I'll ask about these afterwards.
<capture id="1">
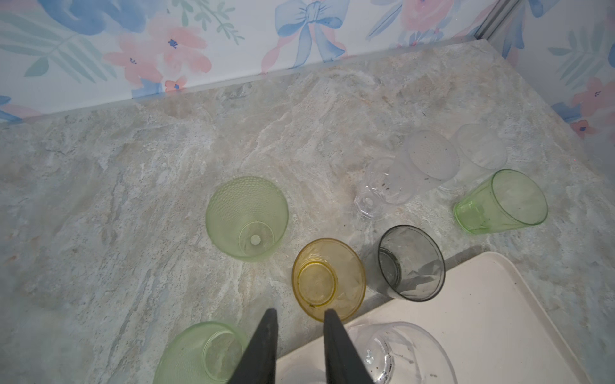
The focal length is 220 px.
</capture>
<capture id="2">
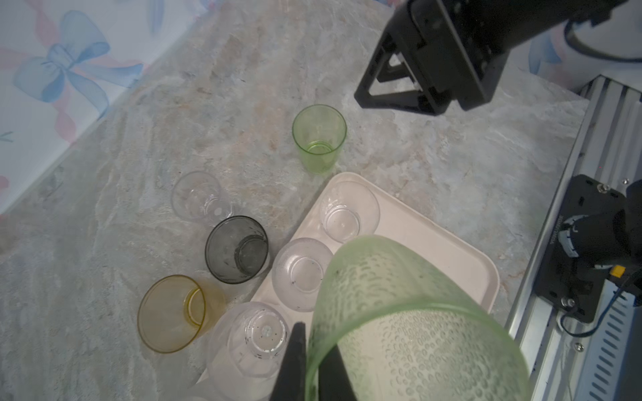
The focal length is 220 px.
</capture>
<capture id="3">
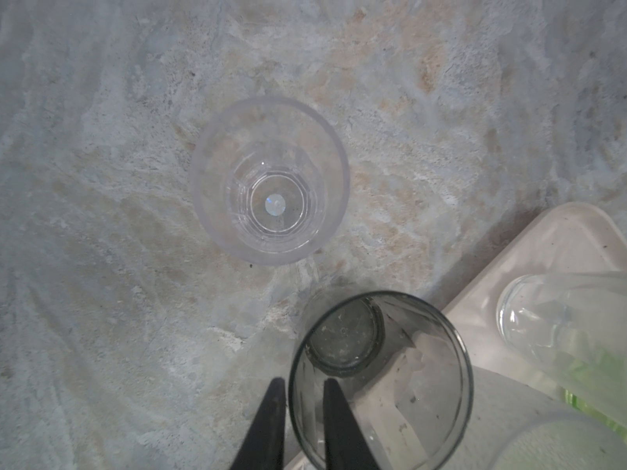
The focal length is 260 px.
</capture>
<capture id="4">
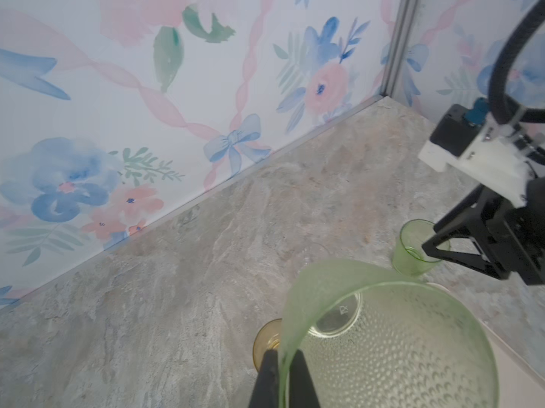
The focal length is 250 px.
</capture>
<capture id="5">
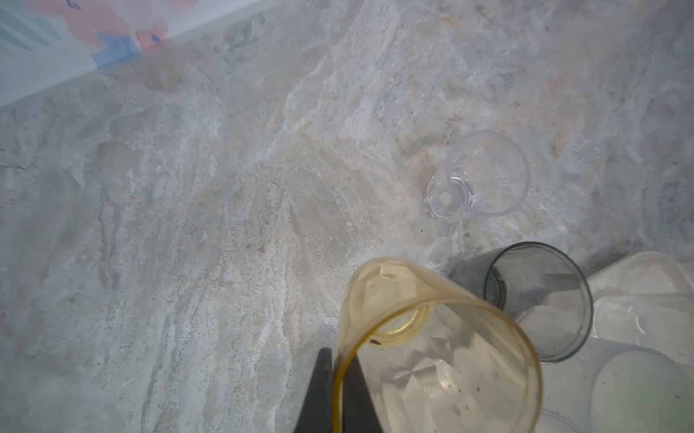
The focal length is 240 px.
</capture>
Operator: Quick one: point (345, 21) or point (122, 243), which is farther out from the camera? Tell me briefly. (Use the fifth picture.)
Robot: Point (345, 21), I'd say.
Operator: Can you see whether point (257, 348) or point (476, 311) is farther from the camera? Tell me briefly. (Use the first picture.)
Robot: Probably point (476, 311).
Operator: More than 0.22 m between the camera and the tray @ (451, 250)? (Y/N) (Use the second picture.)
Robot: Y.
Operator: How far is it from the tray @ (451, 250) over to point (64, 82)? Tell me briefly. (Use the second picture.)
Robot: roughly 0.662 m
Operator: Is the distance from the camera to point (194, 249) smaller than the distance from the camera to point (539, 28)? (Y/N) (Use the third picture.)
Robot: Y.
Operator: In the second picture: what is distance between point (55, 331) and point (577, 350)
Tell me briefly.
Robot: ~0.702 m
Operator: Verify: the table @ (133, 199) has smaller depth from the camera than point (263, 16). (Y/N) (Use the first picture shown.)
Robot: Y.
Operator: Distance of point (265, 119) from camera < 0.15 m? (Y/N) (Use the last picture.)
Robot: N.
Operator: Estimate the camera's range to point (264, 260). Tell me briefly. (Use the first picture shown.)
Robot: Maybe 0.287 m.
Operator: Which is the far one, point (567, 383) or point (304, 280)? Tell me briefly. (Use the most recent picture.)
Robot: That's point (304, 280).
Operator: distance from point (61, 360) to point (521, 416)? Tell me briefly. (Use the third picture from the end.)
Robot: Best guess: 0.252 m.
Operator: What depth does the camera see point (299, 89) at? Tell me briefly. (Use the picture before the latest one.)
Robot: 0.608 m from the camera.
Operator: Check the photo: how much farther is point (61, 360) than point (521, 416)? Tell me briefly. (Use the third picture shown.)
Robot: 0.056 m, approximately.
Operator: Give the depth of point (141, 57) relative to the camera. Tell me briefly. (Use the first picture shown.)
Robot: It's about 0.341 m away.
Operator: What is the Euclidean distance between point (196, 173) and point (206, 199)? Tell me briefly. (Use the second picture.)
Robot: 0.049 m
